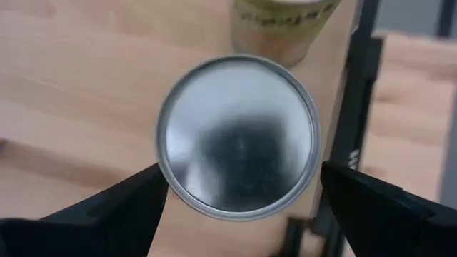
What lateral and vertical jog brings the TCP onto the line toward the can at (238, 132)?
0.6 cm to the left / 2.1 cm up
